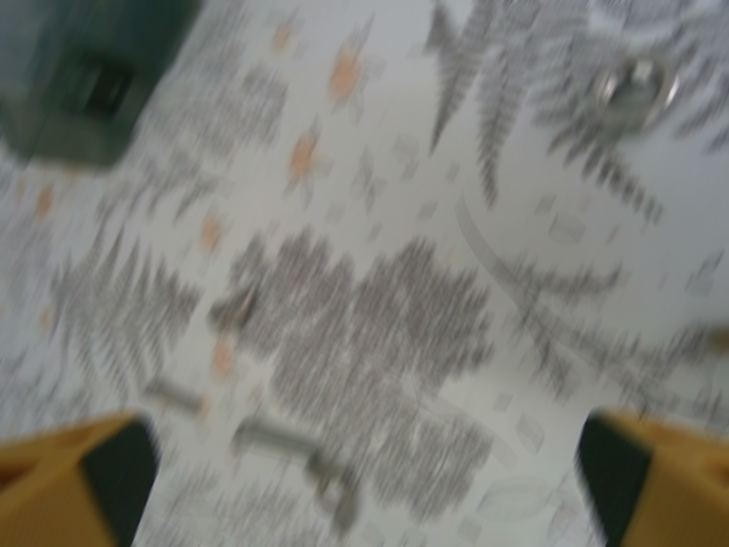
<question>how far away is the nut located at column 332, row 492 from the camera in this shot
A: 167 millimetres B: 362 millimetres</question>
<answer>A</answer>
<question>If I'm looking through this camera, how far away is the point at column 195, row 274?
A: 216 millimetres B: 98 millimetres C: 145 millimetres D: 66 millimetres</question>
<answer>A</answer>
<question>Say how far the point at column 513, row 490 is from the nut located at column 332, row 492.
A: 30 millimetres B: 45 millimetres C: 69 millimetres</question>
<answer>C</answer>
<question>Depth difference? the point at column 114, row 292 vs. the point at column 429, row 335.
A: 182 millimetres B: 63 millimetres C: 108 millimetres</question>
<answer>C</answer>
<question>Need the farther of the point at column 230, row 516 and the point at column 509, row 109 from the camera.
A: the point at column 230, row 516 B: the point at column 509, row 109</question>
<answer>A</answer>
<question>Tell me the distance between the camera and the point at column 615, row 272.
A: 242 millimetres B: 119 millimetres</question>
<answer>B</answer>
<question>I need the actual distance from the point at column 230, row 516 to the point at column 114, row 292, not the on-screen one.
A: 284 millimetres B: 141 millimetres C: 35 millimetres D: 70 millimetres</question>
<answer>B</answer>
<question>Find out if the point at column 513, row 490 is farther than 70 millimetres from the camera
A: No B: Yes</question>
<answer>B</answer>
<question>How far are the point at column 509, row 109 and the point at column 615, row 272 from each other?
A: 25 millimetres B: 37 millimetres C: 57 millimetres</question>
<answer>C</answer>
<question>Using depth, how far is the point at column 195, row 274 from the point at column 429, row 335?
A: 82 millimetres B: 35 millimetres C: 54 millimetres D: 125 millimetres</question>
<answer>D</answer>
